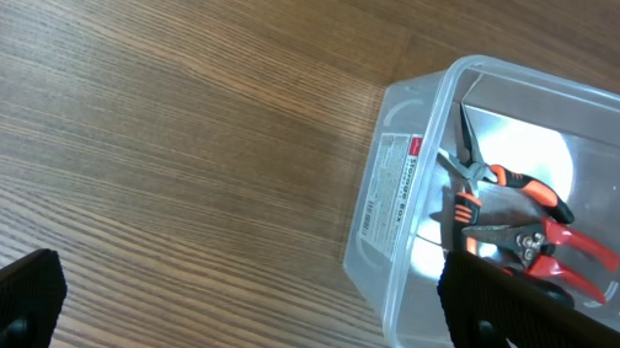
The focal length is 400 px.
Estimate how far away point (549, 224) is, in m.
0.339
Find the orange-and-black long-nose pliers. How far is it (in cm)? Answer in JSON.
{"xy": [474, 170], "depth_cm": 32.9}
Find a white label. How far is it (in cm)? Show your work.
Pixel: (390, 181)
Edges: (375, 248), (402, 134)
Span in pixels = sqrt((402 - 375)^2 + (248 - 134)^2) = 117 px
Actual span ≈ 8.0 cm
Distance from the camera = focal length * actual span / span in pixels = 400 * 8.0 / 117 = 27.4 cm
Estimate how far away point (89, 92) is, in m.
0.291
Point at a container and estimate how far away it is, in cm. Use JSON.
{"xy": [562, 130], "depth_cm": 35.7}
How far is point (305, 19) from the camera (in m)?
0.315
